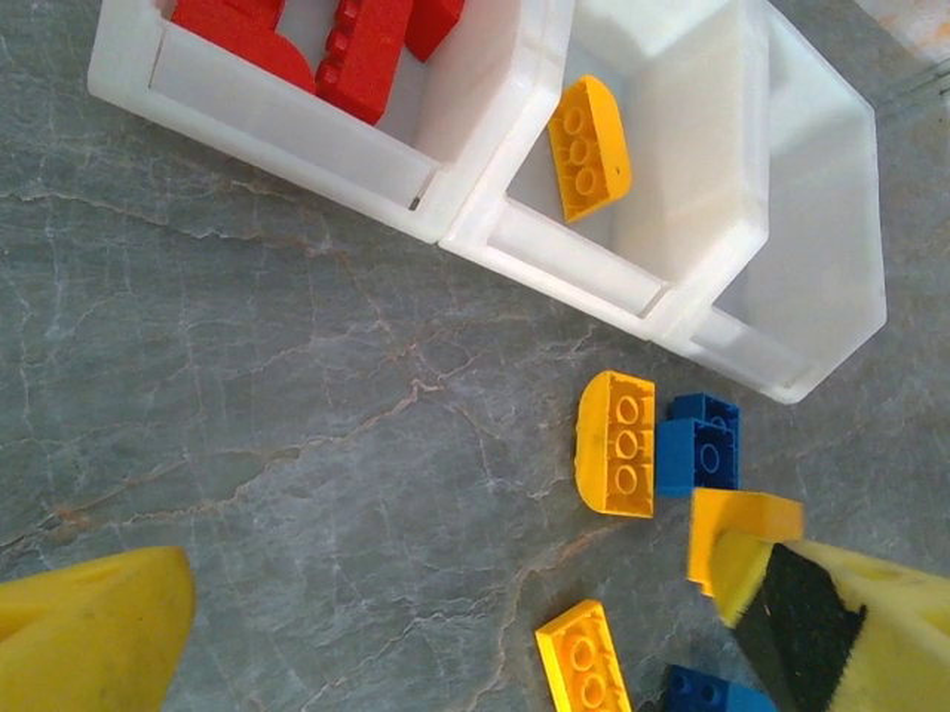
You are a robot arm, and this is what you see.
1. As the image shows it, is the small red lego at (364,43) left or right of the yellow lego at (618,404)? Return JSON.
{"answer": "left"}
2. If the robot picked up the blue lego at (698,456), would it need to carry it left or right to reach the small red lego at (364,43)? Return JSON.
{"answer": "left"}
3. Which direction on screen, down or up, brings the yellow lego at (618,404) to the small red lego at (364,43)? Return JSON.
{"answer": "up"}
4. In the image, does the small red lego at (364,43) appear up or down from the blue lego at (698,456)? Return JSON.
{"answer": "up"}
